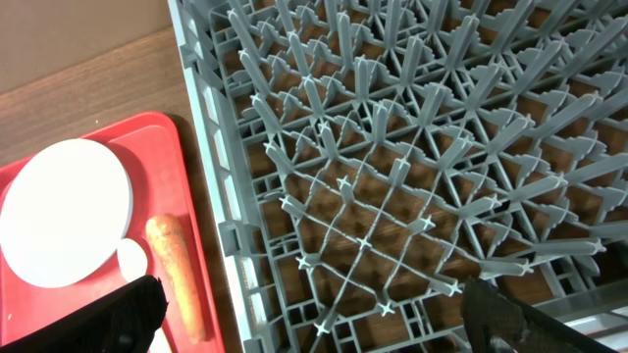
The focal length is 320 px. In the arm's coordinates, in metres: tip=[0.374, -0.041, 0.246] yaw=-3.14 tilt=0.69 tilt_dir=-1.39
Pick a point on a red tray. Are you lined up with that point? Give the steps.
Red tray: pixel (140, 138)
Going straight down, the gripper lands at: (345, 268)
Offset right in the image ≈ -0.266 m
Offset up in the image ≈ 0.160 m
Image right, in the arm's axes = (cos(yaw), sin(yaw)) = (cos(-3.14), sin(-3.14)) = (-1.000, -0.002)
Image up, in the arm's axes = (-sin(yaw), cos(yaw)) = (0.002, -1.000)
Move = offset right × image right + offset up × image up = -0.266 × (-1.000, -0.002) + 0.160 × (0.002, -1.000) = (0.266, -0.159) m
New position = tip + move = (0.374, -0.041) + (0.266, -0.159) = (0.640, -0.200) m
Length of the move = √(0.266² + (-0.159)²) = 0.310 m
Lined up (within 0.02 m)? 0.310 ≥ 0.02, so no
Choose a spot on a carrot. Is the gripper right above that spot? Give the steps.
Carrot: pixel (164, 229)
Going straight down, the gripper lands at: (345, 268)
Offset right in the image ≈ -0.195 m
Offset up in the image ≈ 0.038 m
Image right, in the arm's axes = (cos(yaw), sin(yaw)) = (cos(-3.14), sin(-3.14)) = (-1.000, -0.002)
Image up, in the arm's axes = (-sin(yaw), cos(yaw)) = (0.002, -1.000)
Move = offset right × image right + offset up × image up = -0.195 × (-1.000, -0.002) + 0.038 × (0.002, -1.000) = (0.195, -0.038) m
New position = tip + move = (0.374, -0.041) + (0.195, -0.038) = (0.569, -0.079) m
Length of the move = √(0.195² + (-0.038)²) = 0.199 m
Lined up (within 0.02 m)? 0.199 ≥ 0.02, so no
